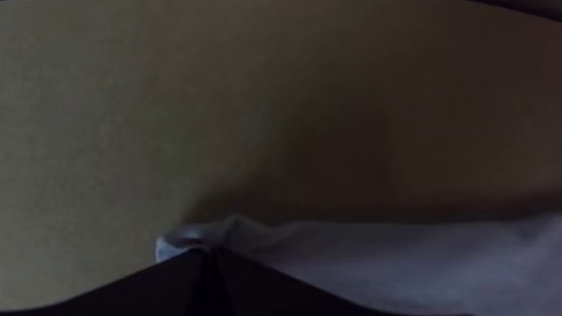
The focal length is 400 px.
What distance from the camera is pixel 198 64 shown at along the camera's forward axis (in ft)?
0.446

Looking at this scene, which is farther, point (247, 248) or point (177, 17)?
point (177, 17)

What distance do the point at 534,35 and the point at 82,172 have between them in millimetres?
202

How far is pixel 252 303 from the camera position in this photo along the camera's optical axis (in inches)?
2.39

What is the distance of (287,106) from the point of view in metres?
0.134

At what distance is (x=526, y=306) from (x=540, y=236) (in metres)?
0.026

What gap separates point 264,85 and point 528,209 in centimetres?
11.1

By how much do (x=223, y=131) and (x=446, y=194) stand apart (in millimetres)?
80

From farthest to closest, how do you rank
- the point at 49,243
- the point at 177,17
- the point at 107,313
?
1. the point at 177,17
2. the point at 49,243
3. the point at 107,313

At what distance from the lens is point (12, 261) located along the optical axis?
0.371 ft

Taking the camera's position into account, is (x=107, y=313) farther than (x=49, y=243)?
No

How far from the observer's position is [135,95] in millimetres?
131

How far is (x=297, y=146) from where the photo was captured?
13.1 centimetres

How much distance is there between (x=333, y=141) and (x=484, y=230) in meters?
0.063

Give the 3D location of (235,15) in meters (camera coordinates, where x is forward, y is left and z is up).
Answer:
(0.142, 0.016, 0.054)

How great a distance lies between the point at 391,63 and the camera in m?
0.142

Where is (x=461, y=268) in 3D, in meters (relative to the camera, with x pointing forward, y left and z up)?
(0.121, -0.062, -0.037)

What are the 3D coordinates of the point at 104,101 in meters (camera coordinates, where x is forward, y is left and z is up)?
(0.130, 0.062, 0.020)

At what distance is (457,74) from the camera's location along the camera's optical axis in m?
0.143

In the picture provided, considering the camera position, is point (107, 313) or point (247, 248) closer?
point (107, 313)

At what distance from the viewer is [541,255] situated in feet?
0.406

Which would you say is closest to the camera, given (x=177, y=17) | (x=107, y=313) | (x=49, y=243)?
(x=107, y=313)

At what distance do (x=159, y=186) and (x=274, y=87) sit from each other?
0.051m
